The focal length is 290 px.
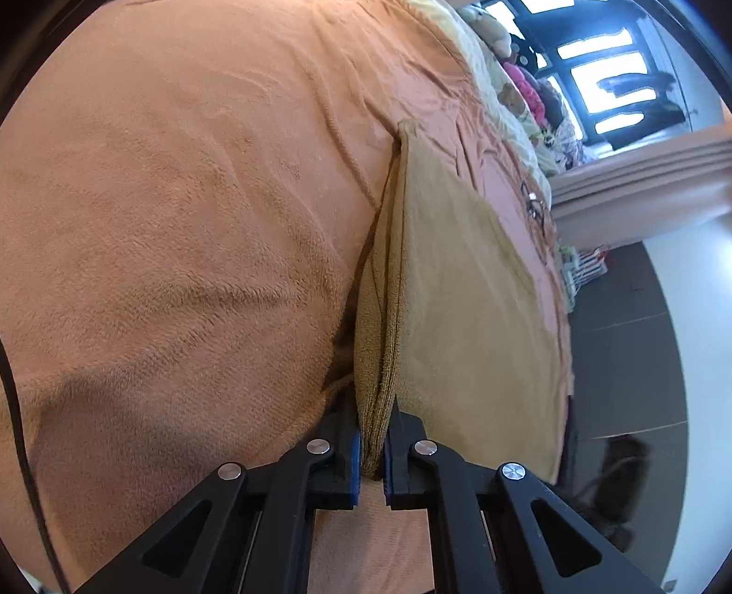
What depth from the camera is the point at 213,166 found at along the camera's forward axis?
0.102 meters

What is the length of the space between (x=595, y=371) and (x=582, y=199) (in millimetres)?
1071

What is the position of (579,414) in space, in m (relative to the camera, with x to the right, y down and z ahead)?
(1.276, 0.677, 1.245)

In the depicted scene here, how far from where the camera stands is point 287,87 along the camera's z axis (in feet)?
0.492

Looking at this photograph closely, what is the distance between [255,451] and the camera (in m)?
0.092

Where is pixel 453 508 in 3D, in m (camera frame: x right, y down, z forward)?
(0.021, 0.049, 0.051)

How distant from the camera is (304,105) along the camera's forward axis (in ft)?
0.515

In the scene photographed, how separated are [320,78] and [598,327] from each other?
202.6 centimetres

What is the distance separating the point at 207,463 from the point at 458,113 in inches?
27.93

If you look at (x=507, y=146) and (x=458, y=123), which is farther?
(x=507, y=146)

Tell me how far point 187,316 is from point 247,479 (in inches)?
2.26

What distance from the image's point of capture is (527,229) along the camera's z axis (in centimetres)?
67.3

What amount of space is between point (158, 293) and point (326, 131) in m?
0.149

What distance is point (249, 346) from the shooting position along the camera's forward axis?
103mm

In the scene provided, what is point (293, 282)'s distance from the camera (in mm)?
125

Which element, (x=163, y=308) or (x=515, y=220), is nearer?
(x=163, y=308)

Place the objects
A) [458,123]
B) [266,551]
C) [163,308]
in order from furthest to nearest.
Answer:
[458,123]
[163,308]
[266,551]

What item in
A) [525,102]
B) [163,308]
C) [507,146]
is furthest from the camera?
[525,102]

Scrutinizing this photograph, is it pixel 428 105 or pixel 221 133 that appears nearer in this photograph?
pixel 221 133

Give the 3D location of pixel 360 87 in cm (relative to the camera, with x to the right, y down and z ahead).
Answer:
(-0.6, -20.7, 22.6)

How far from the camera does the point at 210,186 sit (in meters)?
0.101

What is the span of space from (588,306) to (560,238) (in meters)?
0.514

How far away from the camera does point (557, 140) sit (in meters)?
1.249
